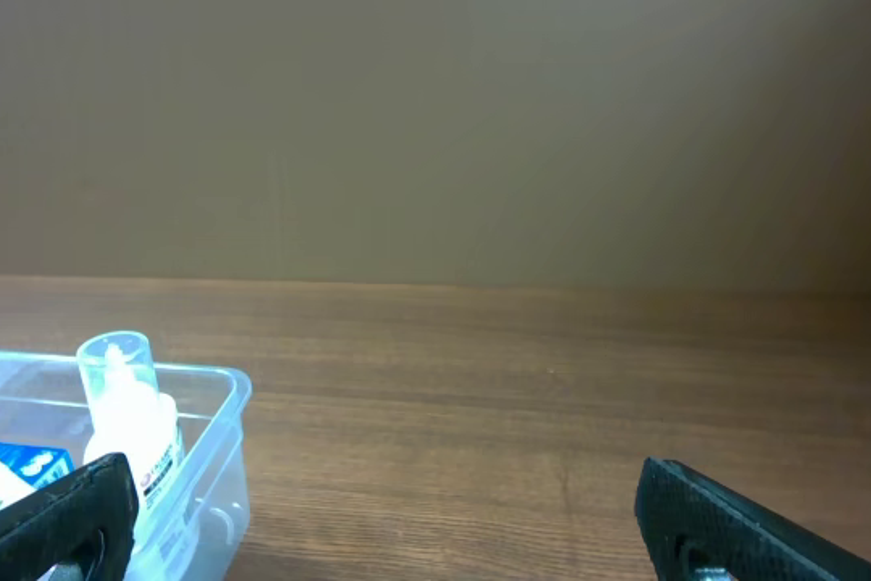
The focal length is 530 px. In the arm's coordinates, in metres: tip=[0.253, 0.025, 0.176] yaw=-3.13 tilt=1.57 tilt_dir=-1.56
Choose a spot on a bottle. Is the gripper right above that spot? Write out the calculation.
Bottle: pixel (131, 425)
Spot straight below the gripper: below the image
Offset right in the image ≈ -0.124 m
Offset up in the image ≈ 0.115 m
Image right, in the arm's axes = (cos(yaw), sin(yaw)) = (cos(-3.13), sin(-3.13)) = (-1.000, -0.012)
Image up, in the arm's axes = (-sin(yaw), cos(yaw)) = (0.012, -1.000)
Move = offset right × image right + offset up × image up = -0.124 × (-1.000, -0.012) + 0.115 × (0.012, -1.000) = (0.125, -0.114) m
Goal = tip + move = (0.253, 0.025) + (0.125, -0.114) = (0.378, -0.089) m
Distance to move = √(0.125² + (-0.114)²) = 0.169 m
Lined up (within 0.02 m)? 0.169 ≥ 0.02, so no
